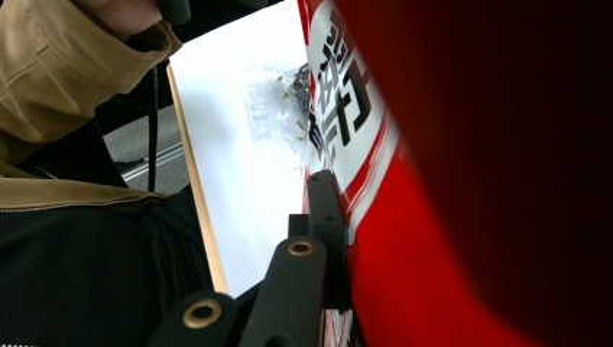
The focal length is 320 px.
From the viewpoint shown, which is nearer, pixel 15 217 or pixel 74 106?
pixel 15 217

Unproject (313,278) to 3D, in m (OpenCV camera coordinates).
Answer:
(0.001, 0.020, 0.061)

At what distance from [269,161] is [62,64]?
0.700 feet

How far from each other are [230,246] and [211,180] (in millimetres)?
84

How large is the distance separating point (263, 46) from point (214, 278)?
0.338 meters

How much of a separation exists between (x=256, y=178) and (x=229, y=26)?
0.348 m

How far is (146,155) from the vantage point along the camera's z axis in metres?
1.390

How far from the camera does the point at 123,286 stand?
0.897ft

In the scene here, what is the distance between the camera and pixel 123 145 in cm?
146.4

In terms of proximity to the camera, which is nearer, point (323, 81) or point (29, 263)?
point (323, 81)

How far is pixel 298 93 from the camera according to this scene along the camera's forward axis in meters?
0.355

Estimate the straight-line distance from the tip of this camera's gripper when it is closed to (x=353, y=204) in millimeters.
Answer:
31

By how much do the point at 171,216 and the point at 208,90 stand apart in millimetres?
173

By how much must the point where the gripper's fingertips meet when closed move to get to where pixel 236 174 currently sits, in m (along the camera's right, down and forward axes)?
(-0.079, -0.006, 0.205)

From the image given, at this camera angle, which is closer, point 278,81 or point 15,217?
point 15,217

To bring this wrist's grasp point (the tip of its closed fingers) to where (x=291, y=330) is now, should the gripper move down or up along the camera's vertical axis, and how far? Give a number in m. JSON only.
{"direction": "down", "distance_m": 0.019}

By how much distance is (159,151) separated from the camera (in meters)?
1.417

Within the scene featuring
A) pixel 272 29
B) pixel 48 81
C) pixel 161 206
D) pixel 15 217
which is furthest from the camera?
pixel 272 29

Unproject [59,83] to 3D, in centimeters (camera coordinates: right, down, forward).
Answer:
(-24.2, -8.9, 30.7)

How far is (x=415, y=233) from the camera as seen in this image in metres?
0.064

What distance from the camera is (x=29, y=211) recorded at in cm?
29.3

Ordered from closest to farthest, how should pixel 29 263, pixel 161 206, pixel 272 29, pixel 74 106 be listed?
pixel 29 263 < pixel 74 106 < pixel 161 206 < pixel 272 29

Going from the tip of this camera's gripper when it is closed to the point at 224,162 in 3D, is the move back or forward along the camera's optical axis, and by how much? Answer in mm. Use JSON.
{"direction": "forward", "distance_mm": 219}

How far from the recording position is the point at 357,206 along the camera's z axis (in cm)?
7.9

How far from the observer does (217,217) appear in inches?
11.45

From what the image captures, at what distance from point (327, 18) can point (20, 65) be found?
0.350 meters

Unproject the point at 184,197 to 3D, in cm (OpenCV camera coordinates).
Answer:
(-16.7, 3.3, 43.0)
